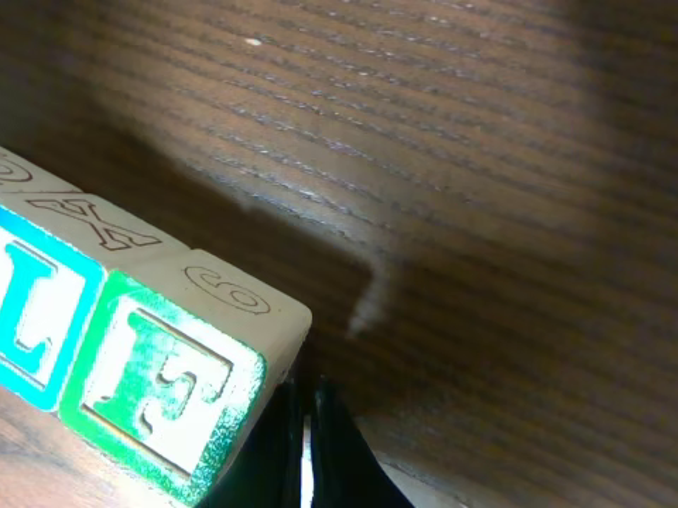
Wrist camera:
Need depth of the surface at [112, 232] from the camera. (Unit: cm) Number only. 8.3
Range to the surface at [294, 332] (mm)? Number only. 83
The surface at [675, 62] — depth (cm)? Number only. 8.0
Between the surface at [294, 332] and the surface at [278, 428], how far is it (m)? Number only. 0.018
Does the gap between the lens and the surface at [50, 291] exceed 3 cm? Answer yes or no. Yes
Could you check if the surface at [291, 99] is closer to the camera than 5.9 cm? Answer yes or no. No
